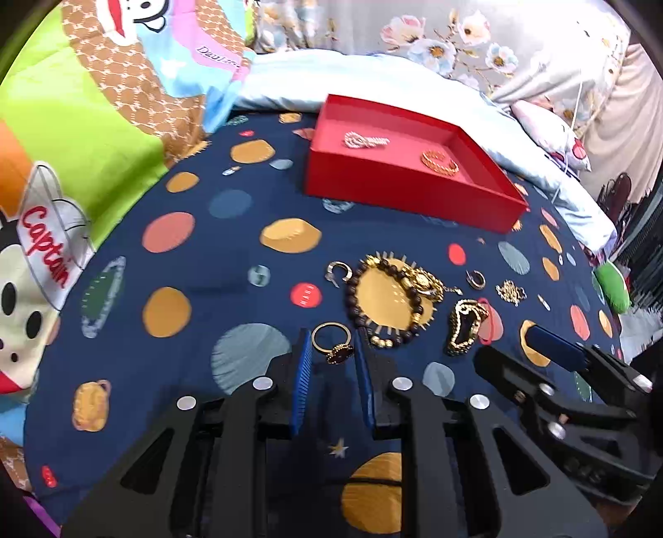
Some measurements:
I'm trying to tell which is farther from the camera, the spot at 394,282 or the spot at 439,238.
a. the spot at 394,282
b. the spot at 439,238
b
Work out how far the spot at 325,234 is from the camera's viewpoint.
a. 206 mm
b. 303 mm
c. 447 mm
a
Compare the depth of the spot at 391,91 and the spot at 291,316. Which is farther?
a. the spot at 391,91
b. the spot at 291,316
a
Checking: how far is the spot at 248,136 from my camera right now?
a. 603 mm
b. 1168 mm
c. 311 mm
c
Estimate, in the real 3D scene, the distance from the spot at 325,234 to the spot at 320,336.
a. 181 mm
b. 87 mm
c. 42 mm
b
